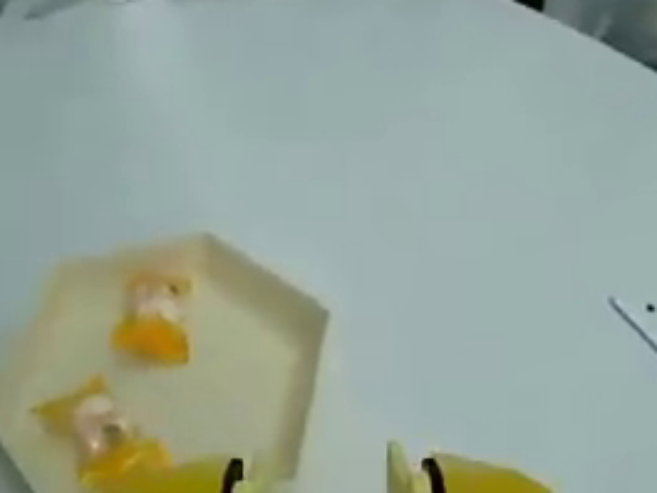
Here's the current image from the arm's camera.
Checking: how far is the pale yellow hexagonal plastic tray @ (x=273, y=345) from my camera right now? Approximately 33.1 centimeters.
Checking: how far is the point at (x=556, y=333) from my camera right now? Approximately 35.5 centimeters.
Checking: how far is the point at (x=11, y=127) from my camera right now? Approximately 56.1 centimeters.
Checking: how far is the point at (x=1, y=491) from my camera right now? Approximately 23.9 centimeters.
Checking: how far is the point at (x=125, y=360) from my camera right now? Approximately 31.4 centimeters.
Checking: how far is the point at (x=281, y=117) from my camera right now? Approximately 58.3 centimeters.
